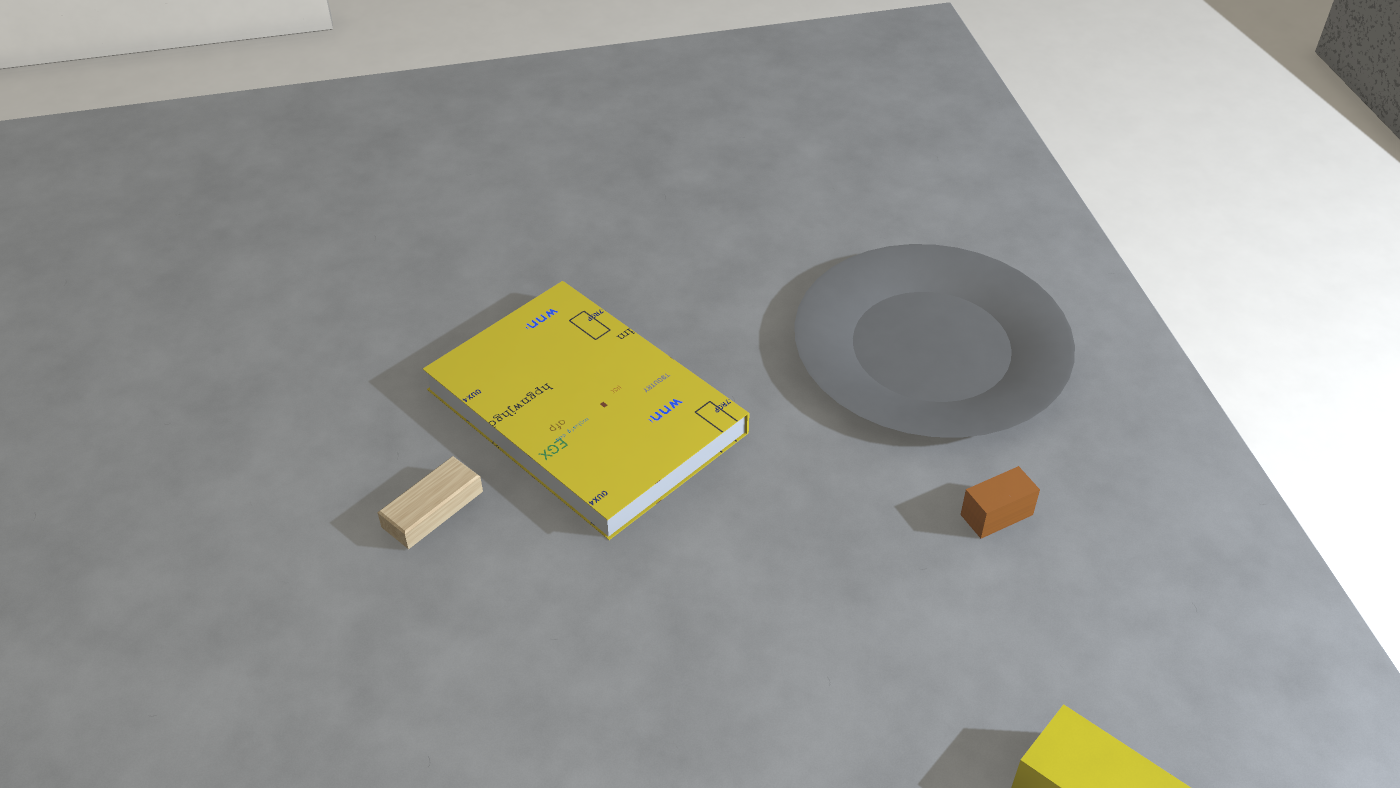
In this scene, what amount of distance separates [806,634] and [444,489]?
0.850ft

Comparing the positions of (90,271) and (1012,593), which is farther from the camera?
(90,271)

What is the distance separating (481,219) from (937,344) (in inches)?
15.40

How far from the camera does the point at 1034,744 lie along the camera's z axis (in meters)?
0.778

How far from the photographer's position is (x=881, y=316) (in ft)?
3.483

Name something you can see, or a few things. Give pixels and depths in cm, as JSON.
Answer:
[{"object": "book", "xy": [587, 406], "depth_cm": 97.2}, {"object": "block", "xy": [430, 502], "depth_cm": 91.6}]

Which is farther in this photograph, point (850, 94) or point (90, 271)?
point (850, 94)

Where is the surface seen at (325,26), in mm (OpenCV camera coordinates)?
(-709, -696, 2621)

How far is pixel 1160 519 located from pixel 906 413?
185 mm

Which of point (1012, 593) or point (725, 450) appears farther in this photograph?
point (725, 450)

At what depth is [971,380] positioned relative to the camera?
1014 millimetres

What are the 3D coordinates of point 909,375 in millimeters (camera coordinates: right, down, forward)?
(154, -14, 1018)

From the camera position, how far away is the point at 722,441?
96.6 cm

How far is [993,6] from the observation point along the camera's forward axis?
2689 mm

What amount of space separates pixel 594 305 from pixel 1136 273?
4.411 feet

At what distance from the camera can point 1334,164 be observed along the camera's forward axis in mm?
2340

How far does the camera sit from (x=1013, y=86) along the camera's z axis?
250.1 centimetres

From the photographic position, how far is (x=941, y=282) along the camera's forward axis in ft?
3.555
